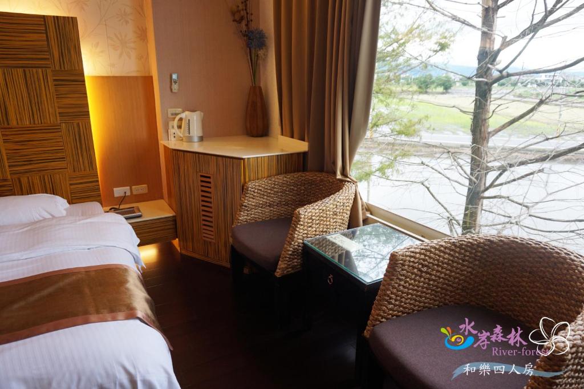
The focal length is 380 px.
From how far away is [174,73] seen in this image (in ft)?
9.58

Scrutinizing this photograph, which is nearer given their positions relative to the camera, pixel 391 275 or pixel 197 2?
pixel 391 275

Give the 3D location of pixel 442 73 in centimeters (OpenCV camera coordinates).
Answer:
(74, -59, 186)

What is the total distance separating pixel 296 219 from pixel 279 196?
1.72 ft

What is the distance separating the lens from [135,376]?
114 centimetres

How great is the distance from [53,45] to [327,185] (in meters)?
1.99

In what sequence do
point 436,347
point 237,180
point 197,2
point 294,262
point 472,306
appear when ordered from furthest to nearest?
point 197,2 → point 237,180 → point 294,262 → point 472,306 → point 436,347

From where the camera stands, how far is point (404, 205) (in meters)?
2.19

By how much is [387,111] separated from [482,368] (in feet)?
4.73

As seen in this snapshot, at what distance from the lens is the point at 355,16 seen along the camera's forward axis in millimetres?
2037

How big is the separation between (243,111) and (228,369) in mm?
2165

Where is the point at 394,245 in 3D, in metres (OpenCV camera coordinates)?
(0.51, 0.25, 1.88)

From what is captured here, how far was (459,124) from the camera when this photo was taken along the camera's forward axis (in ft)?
5.93

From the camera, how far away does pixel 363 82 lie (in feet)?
6.86

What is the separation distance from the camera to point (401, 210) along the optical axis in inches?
87.0

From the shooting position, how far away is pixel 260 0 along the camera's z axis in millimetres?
3049

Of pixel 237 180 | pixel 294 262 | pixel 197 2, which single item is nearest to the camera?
pixel 294 262

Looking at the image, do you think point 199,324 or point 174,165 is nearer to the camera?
point 199,324

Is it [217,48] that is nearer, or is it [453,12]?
[453,12]

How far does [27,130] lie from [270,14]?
1.91 m

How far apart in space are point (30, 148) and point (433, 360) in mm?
2682

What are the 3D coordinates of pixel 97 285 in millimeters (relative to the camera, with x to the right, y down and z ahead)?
(-747, 350, 1456)

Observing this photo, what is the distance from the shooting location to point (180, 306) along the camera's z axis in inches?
88.7
